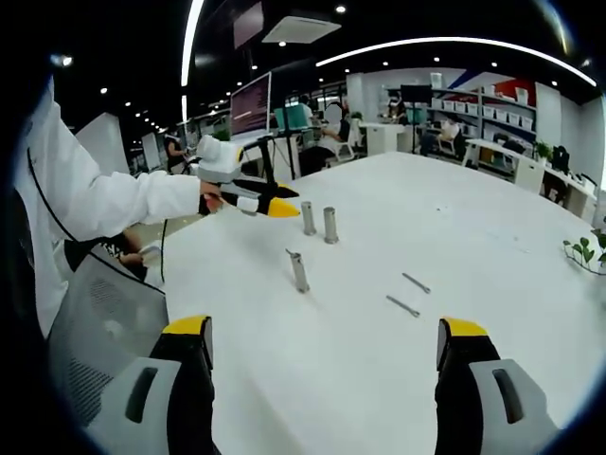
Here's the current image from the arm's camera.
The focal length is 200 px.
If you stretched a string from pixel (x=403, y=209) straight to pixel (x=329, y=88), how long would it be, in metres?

It's about 6.182 m.

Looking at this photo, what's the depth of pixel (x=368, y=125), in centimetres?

It's 314.4 cm away.

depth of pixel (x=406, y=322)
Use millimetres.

That's 208 mm.

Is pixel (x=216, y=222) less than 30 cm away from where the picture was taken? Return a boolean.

false

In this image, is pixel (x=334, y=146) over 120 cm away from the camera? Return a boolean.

true

